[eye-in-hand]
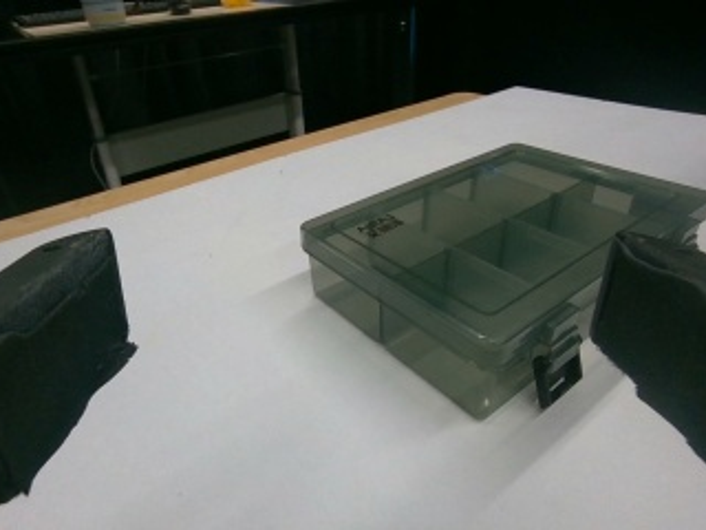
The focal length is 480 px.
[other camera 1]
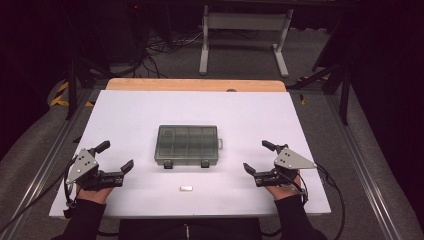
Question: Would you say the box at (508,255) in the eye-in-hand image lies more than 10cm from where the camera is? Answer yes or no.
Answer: yes

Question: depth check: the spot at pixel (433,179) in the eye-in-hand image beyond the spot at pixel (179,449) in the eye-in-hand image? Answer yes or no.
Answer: yes

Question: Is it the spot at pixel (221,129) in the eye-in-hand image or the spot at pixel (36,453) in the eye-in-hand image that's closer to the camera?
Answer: the spot at pixel (36,453) in the eye-in-hand image

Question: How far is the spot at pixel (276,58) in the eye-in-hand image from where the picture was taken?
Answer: 171.7cm

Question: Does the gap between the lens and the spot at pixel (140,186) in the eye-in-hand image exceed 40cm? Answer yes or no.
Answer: yes

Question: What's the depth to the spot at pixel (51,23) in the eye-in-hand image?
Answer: 113.8cm

